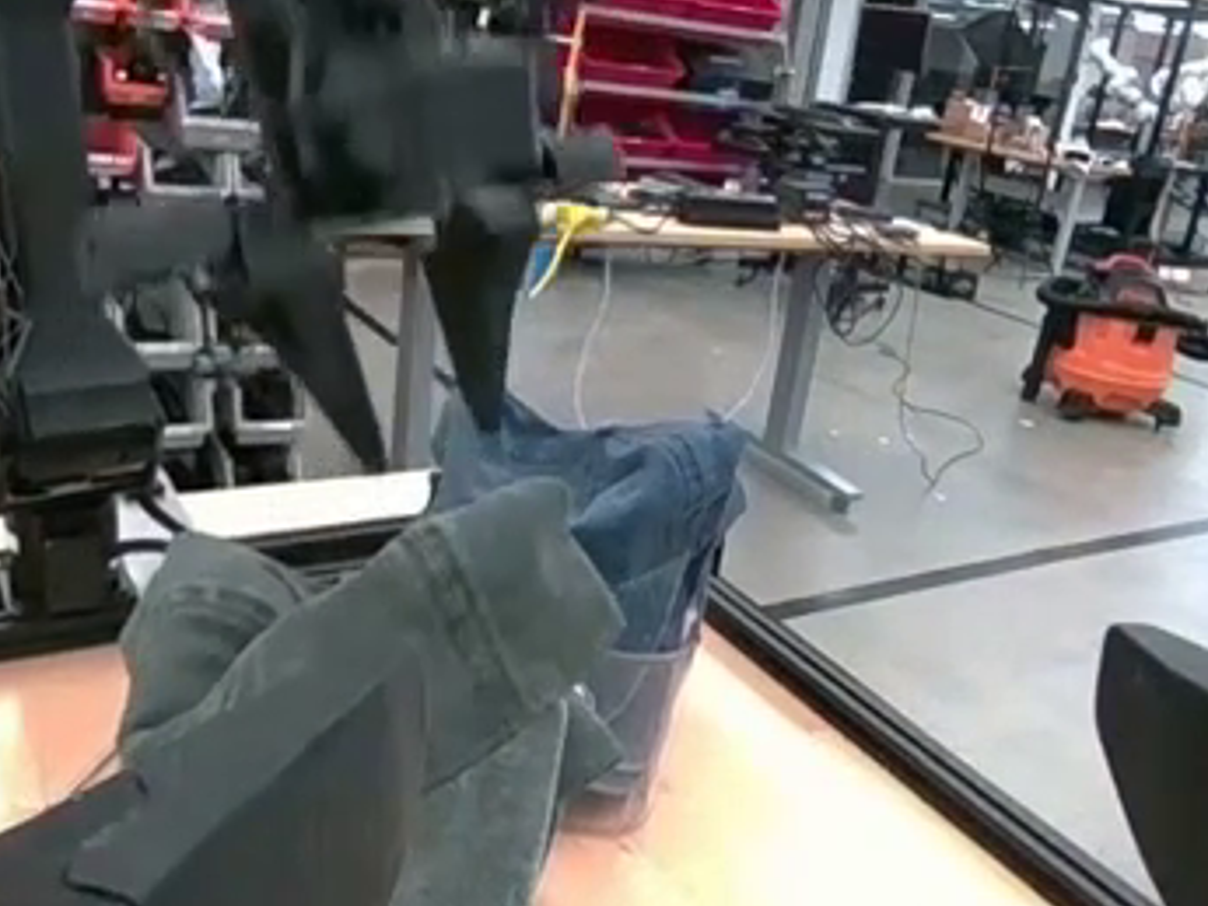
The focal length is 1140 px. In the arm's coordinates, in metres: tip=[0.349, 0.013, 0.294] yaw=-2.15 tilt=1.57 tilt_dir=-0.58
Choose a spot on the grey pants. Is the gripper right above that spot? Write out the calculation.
Grey pants: pixel (344, 701)
Where the gripper would land: below the image
Error right in the image ~ -0.034 m
Error up in the image ~ -0.021 m (measured parallel to the ground, though from here the point appears above the landing spot)
Image right, in the arm's axes = (cos(yaw), sin(yaw)) = (cos(-2.15), sin(-2.15)) = (-0.547, -0.837)
Image up, in the arm's axes = (-sin(yaw), cos(yaw)) = (0.837, -0.547)
Move = error right * image right + error up * image up = -0.034 * (-0.547, -0.837) + (-0.021) * (0.837, -0.547) = (0.001, 0.040) m
New position = tip + move = (0.349, 0.013) + (0.001, 0.040) = (0.350, 0.053) m
Distance to move = sqrt(0.001**2 + 0.040**2) = 0.040 m
Lined up (within 0.02 m)? 0.040 >= 0.02, so no
